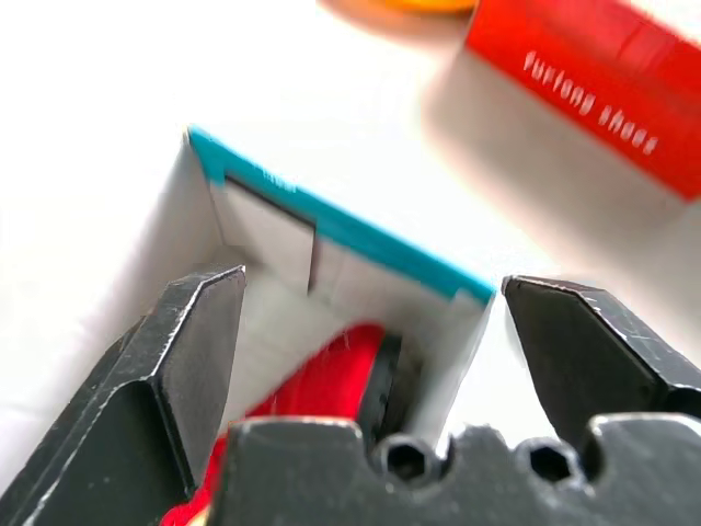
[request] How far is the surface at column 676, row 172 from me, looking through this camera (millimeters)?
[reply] 235 mm
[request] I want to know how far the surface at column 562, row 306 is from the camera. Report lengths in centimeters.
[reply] 8 cm
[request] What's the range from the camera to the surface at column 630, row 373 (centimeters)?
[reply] 6 cm
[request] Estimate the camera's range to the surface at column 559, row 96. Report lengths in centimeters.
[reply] 26 cm
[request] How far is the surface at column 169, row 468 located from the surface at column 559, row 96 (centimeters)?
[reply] 28 cm
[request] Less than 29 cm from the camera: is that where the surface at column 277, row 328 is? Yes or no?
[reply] Yes
